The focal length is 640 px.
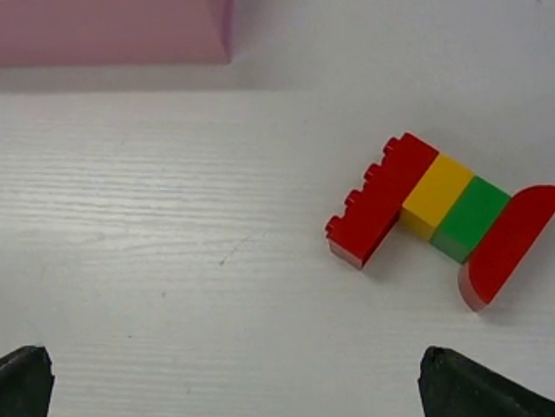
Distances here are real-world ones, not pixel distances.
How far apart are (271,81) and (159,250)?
0.364ft

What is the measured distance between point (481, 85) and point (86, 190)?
0.219 m

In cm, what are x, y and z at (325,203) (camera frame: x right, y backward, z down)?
(2.4, -33.8, -0.2)

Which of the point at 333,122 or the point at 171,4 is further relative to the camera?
the point at 333,122

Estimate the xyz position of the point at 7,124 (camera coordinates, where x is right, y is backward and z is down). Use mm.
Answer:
(-159, -372, -50)

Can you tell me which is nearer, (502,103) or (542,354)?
(542,354)

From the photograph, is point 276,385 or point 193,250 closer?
point 276,385

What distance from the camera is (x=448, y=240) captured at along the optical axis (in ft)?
0.991

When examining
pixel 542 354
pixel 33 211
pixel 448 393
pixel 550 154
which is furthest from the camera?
pixel 33 211

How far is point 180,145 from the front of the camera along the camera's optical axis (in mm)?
356

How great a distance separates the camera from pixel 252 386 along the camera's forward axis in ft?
1.038

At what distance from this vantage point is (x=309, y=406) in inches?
12.26

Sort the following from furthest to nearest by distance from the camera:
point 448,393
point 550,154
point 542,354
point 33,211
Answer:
1. point 33,211
2. point 550,154
3. point 542,354
4. point 448,393

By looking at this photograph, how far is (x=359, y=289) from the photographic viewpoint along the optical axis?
0.324 m

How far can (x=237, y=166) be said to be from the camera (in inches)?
13.75

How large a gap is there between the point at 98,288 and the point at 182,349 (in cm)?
5.8

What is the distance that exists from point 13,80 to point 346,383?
0.260 m

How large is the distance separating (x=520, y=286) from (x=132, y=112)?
226 mm

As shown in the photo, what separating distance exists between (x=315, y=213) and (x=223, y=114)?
77 millimetres

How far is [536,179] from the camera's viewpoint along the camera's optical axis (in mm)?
331

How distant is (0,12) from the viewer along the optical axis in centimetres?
32.3

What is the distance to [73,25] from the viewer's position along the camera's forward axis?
0.334 m

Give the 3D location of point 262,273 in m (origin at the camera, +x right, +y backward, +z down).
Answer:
(-0.008, -0.332, 0.034)
